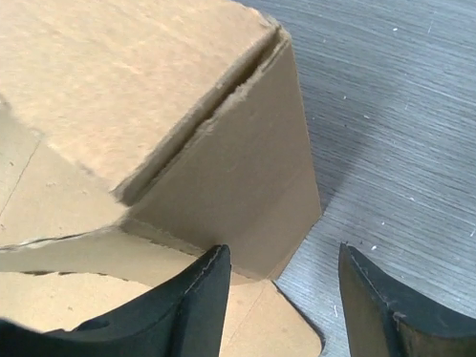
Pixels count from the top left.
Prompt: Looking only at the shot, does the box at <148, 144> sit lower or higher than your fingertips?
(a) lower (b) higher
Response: b

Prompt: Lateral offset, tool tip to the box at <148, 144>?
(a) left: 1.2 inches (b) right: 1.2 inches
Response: a

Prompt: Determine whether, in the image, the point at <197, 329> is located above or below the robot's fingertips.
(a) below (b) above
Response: a

